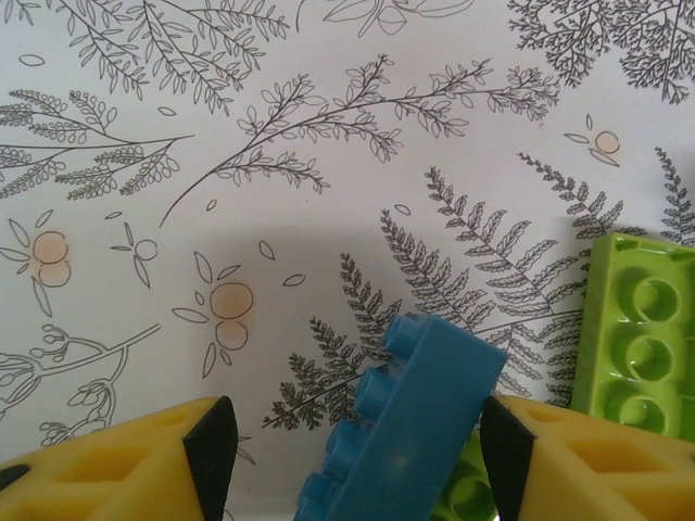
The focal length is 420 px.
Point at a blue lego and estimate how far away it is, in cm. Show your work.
Position in the image: (387, 469)
Edges: (358, 414), (453, 465)
Size in pixels = sqrt((453 - 358)**2 + (465 - 414)**2) = 108 px
True size ~ 2.4 cm
Distance from the camera = focal length * true size / size in pixels = 420 * 2.4 / 108 = 9.3 cm
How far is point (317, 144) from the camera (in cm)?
13.1
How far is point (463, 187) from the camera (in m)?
0.130
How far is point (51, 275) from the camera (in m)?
0.127
